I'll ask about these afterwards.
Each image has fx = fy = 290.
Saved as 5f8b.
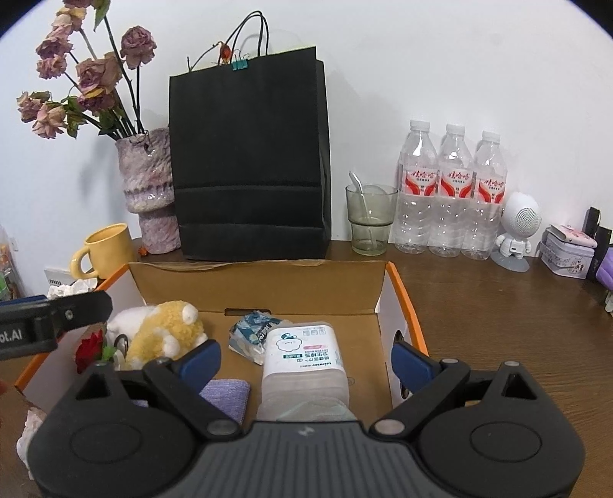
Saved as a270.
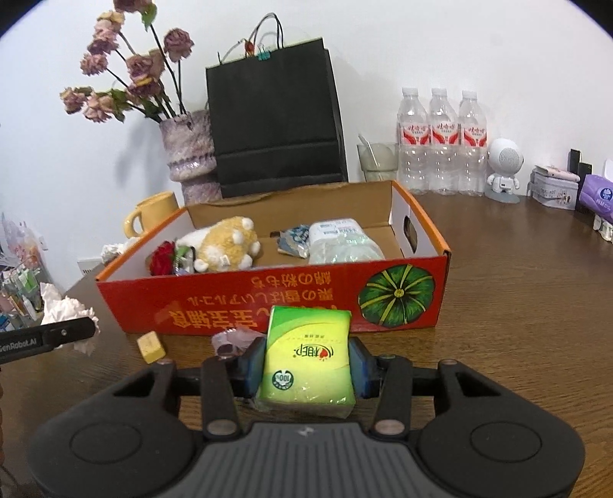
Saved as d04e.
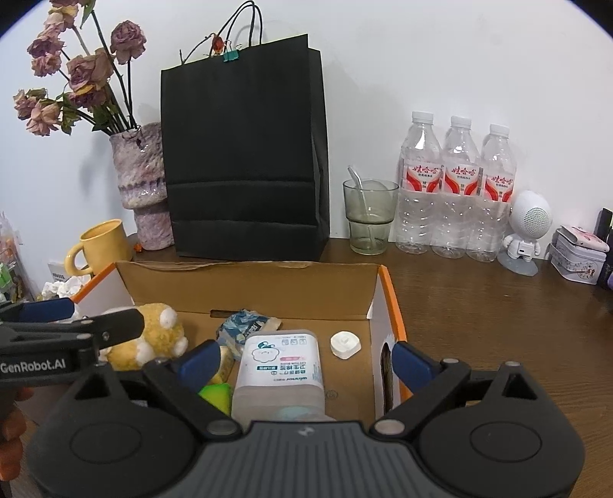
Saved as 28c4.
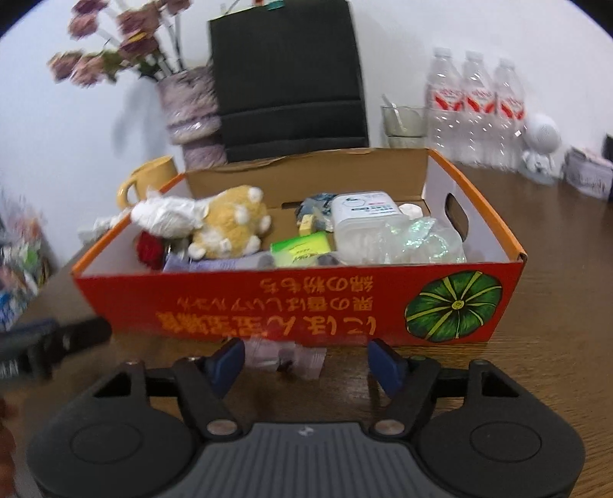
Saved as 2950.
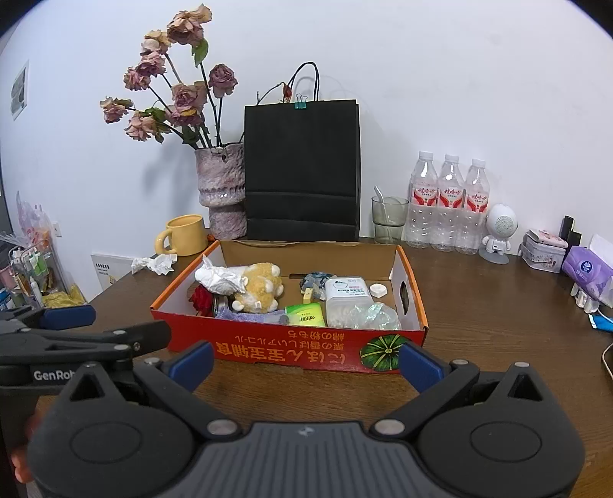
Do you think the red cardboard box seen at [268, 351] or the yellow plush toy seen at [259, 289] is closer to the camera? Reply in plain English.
That would be the red cardboard box.
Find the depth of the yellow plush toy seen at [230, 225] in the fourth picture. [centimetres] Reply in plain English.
Close to 24 centimeters.
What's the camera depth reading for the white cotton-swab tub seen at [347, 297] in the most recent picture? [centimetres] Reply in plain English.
39 centimeters.
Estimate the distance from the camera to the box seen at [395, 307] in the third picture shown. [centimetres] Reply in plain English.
Close to 22 centimeters.
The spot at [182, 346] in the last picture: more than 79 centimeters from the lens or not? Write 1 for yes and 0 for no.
0
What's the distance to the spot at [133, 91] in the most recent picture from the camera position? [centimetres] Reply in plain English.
It's 68 centimeters away.
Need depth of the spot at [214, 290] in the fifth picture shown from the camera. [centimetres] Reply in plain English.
Somewhere near 38 centimeters.
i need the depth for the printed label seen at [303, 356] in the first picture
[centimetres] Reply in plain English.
Depth: 22 centimeters.
